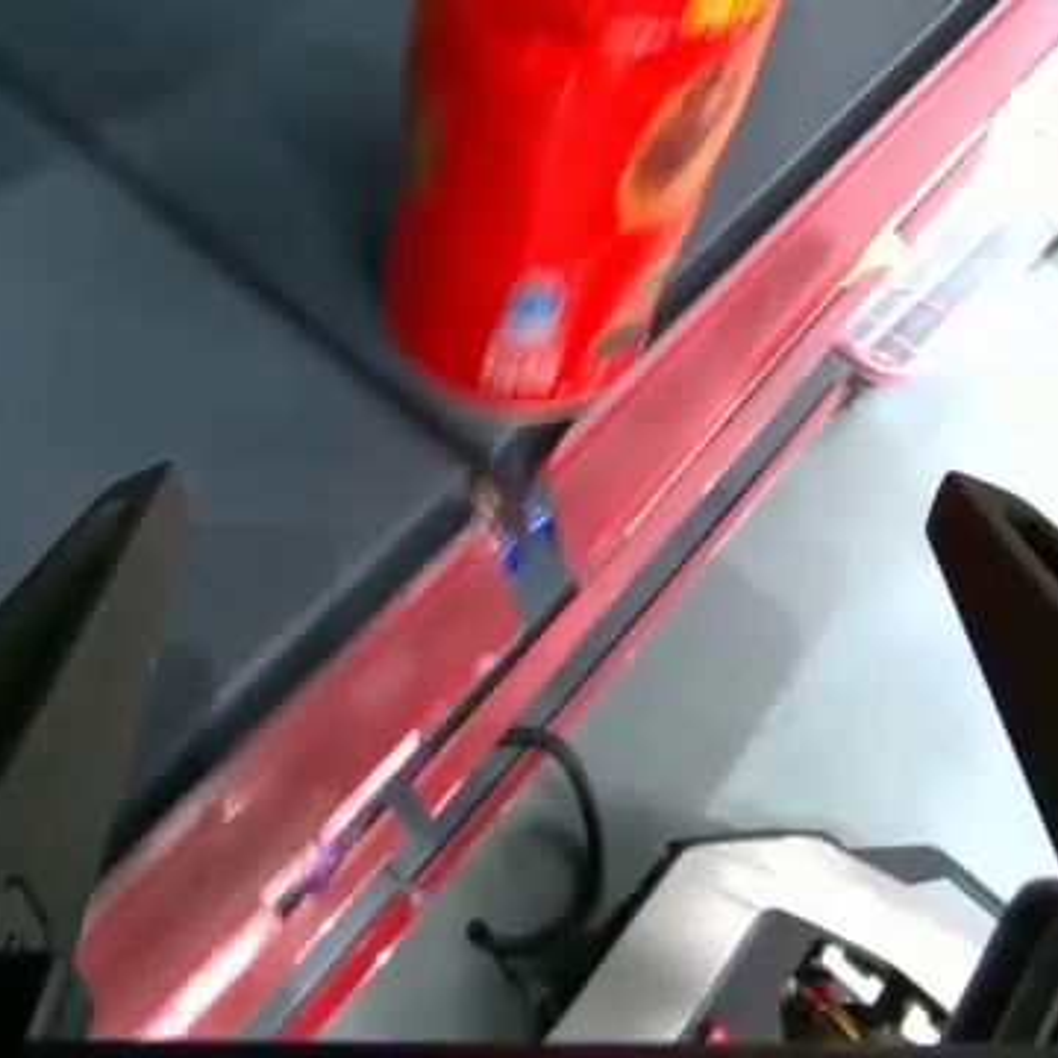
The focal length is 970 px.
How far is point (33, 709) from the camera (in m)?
0.08
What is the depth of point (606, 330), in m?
0.20
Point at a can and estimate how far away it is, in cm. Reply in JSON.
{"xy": [574, 101], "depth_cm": 14.9}
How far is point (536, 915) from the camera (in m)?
1.04
